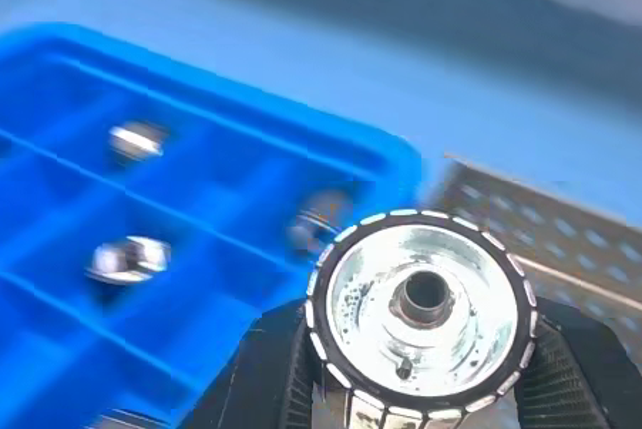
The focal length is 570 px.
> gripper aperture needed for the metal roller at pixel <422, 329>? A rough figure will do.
0.03 m
